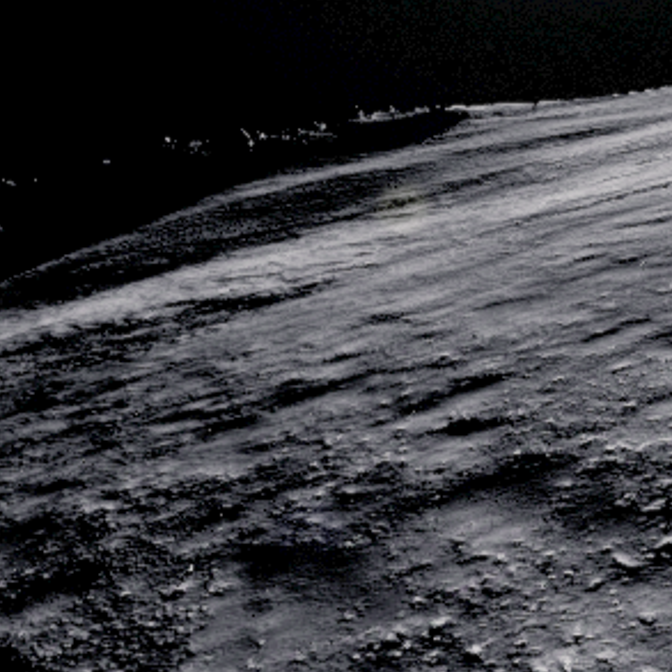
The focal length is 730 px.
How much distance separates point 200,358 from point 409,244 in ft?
34.0

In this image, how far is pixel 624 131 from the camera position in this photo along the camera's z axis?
4484 centimetres

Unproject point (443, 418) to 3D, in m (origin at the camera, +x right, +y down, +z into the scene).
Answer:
(1.01, 0.78, 6.77)

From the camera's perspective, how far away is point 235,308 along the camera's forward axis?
20.3m

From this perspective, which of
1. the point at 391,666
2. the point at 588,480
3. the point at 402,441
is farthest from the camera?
the point at 402,441

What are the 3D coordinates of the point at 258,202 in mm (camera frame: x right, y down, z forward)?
(-5297, -9144, 51259)

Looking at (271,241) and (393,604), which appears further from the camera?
(271,241)

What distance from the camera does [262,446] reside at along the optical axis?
26.2ft

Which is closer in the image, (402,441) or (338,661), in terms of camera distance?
(338,661)

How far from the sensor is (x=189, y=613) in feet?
17.0

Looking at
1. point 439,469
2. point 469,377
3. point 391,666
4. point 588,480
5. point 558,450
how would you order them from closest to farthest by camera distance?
point 391,666 < point 588,480 < point 558,450 < point 439,469 < point 469,377

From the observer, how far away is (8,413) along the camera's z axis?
15807 millimetres

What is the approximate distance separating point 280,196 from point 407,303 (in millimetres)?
40661

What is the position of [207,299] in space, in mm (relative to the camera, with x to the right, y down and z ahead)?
(-4104, -1153, 23932)

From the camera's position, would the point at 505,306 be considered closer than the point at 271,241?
Yes

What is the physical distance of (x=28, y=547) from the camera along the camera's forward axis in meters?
7.76

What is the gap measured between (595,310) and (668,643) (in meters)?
5.48

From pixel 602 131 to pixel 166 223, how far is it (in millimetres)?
30722

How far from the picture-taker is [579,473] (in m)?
4.90

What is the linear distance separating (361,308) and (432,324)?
3.37 meters

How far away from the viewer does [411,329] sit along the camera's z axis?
34.5ft

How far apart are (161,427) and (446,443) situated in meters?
5.36

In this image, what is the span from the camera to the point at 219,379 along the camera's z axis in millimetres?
11959
